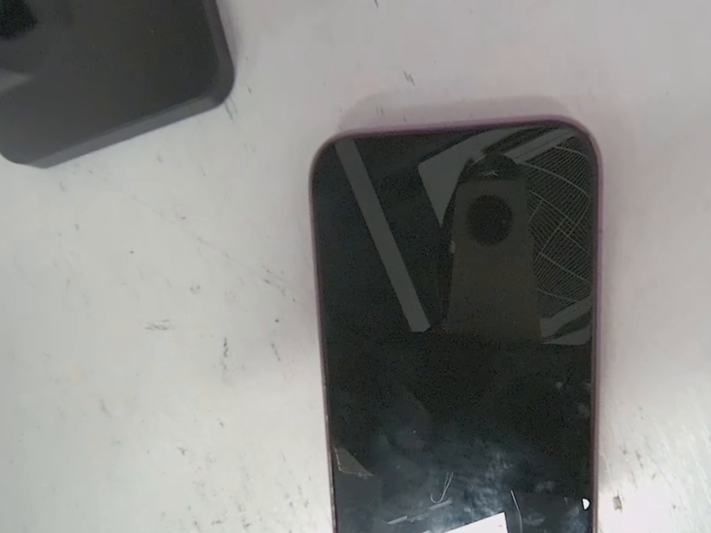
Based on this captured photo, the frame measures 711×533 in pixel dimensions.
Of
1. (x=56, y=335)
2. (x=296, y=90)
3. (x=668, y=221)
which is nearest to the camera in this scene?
(x=668, y=221)

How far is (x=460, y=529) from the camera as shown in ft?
0.42

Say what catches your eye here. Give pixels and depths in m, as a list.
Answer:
- pink-rimmed phone (454, 410): 0.127 m

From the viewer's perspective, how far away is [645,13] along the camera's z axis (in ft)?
0.39

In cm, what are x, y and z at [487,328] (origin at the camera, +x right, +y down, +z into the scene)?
(3.4, 1.5, 12.3)

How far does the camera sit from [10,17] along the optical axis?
7.9 cm

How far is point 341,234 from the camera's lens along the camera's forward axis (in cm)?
13.1

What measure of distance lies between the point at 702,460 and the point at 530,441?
4.5 centimetres

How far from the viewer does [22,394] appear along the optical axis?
16.7 cm

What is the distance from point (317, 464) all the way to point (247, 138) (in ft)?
0.29

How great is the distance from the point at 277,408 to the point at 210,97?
8.1 cm

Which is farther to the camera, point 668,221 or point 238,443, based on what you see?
point 238,443

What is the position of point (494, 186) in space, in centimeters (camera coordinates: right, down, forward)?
(3.4, -1.7, 12.0)

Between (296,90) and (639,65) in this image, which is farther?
(296,90)

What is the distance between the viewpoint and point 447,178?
123mm

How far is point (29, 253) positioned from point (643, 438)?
0.594 feet

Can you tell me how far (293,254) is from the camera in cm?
14.3

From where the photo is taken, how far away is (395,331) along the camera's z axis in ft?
0.42
